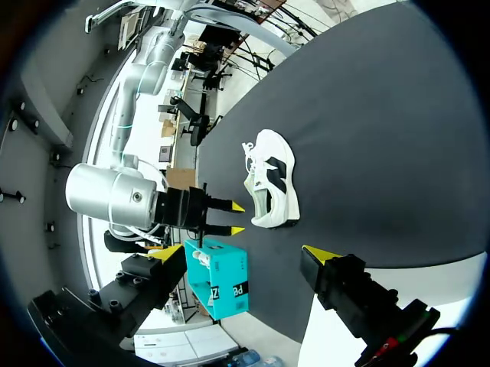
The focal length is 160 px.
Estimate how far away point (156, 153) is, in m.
3.098
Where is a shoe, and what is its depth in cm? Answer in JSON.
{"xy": [272, 187], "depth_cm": 38.5}
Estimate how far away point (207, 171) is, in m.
0.992
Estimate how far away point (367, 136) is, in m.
0.253
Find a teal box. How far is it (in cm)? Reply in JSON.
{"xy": [223, 279], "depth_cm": 51.6}
